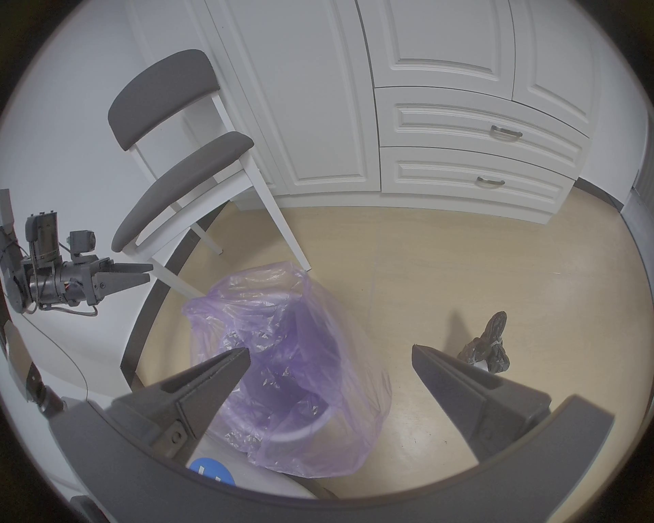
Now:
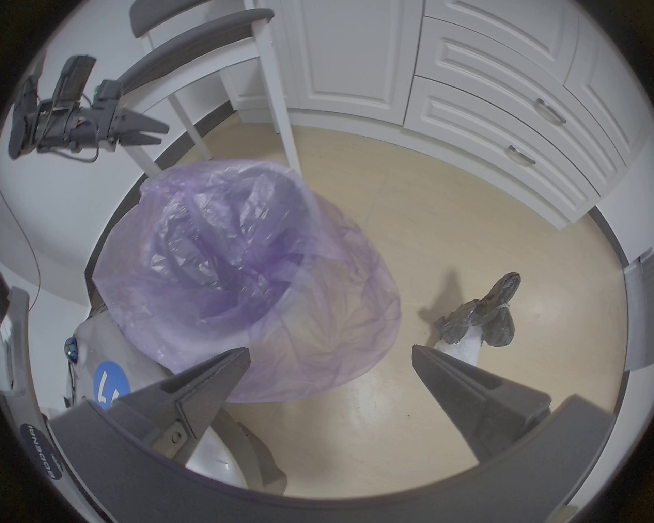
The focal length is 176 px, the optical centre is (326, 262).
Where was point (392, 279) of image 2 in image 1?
[405, 336]
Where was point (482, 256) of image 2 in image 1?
[478, 289]
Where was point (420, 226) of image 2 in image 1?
[418, 282]
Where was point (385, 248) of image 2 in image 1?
[393, 311]
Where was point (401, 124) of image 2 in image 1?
[379, 190]
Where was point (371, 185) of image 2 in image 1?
[368, 256]
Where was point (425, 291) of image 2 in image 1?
[435, 339]
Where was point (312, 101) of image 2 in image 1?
[298, 187]
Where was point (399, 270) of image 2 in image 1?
[409, 328]
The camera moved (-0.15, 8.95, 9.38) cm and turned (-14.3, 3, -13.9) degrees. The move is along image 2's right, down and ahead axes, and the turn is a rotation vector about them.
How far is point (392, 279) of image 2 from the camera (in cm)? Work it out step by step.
In image 1: (405, 336)
Lens distortion: too large to triangulate
Depth ≈ 37.3 cm
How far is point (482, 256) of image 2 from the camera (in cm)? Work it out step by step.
In image 1: (478, 289)
Lens distortion: too large to triangulate
Depth ≈ 37.3 cm
